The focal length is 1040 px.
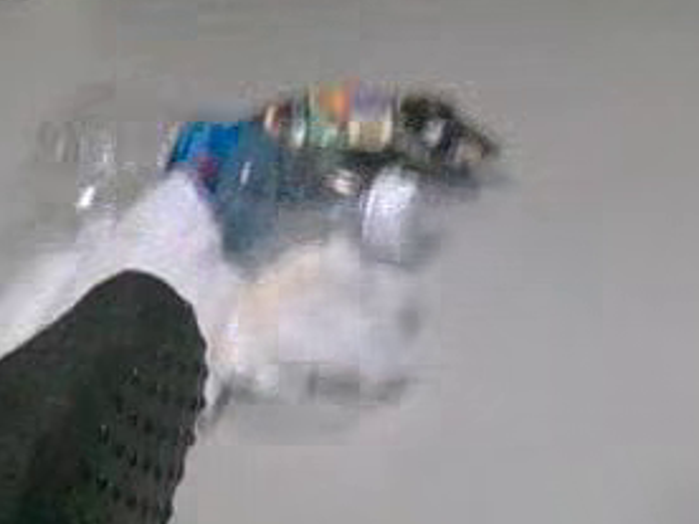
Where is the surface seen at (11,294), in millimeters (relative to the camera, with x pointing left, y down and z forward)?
(112, 11, 354)

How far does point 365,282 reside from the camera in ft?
1.122

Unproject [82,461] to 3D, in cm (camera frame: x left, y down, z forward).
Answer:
(1.8, 1.4, 7.3)

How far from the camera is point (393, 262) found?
38.9 cm

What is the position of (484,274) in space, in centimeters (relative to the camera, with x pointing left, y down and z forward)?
(-5.1, 0.5, 38.7)

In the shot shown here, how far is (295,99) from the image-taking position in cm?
45.9

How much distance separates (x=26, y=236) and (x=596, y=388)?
24.0 cm

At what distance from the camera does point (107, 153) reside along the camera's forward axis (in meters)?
0.409

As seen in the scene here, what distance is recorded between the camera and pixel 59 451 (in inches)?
2.78

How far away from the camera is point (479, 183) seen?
0.455 m

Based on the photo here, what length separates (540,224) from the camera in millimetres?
419

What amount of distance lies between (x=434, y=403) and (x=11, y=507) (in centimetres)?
25.9

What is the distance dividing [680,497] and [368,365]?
0.337 feet

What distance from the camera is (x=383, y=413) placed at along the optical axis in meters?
0.315

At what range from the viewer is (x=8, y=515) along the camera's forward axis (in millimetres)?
65
